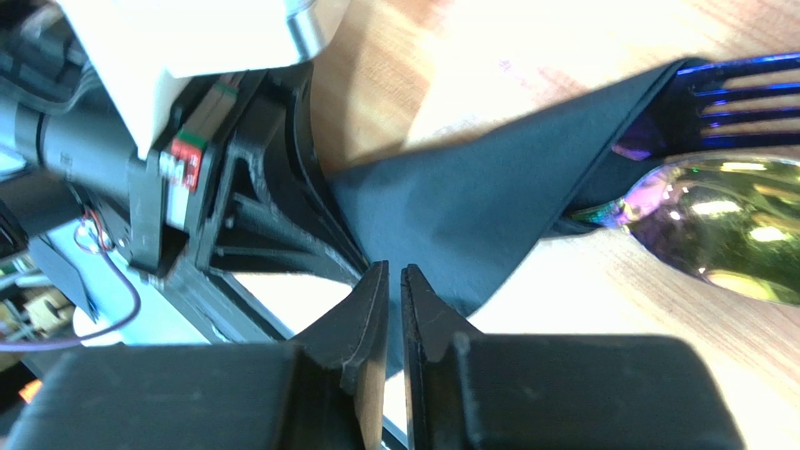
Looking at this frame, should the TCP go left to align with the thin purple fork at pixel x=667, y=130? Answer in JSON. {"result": false}
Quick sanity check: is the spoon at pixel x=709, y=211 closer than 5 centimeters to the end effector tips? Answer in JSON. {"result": false}
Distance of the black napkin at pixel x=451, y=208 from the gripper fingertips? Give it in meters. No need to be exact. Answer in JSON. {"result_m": 0.04}
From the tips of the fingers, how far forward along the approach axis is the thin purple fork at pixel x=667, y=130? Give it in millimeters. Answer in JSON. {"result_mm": 11}
